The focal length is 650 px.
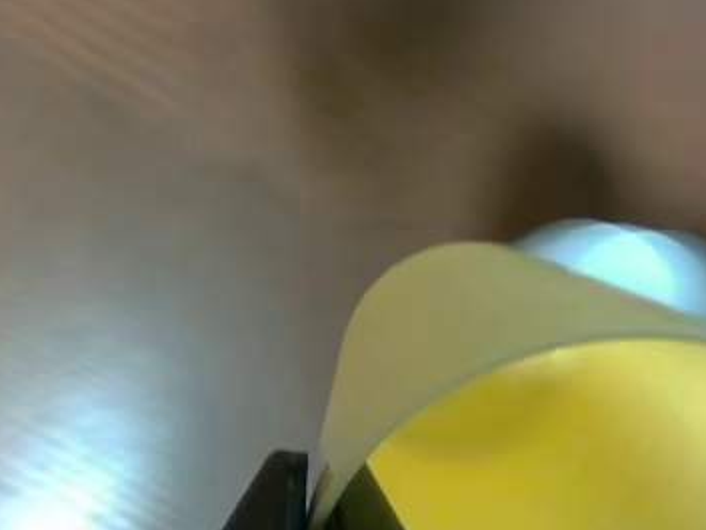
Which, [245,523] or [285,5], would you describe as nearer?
[245,523]

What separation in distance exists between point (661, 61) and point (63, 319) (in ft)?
1.108

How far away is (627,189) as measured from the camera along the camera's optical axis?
0.358 m

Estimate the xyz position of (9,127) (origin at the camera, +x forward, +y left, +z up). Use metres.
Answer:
(0.293, 0.162, 0.065)

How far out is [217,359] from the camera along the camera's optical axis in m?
0.316

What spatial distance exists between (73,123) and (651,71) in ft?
0.988

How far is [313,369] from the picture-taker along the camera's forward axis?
12.84 inches

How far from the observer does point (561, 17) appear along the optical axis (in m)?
0.347

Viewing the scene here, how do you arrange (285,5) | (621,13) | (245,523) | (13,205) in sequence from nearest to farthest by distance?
(245,523)
(13,205)
(285,5)
(621,13)

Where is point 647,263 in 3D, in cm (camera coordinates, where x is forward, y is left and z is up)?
(35.9, -15.6, 0.1)

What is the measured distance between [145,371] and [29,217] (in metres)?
0.092

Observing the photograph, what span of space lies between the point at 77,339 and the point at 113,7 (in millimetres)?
160

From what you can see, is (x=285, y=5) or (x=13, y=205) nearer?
(x=13, y=205)

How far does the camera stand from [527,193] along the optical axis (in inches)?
13.62

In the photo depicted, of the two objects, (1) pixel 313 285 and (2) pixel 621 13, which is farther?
(2) pixel 621 13

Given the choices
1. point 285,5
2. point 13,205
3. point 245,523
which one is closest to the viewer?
point 245,523

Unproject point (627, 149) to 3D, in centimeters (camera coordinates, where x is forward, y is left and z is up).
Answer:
(35.7, -14.6, 6.2)

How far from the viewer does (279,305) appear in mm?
321

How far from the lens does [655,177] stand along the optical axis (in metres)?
0.361

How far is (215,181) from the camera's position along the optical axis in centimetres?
31.3

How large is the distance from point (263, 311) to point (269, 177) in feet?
0.217

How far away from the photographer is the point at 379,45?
327 mm

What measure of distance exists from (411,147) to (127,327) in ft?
0.547
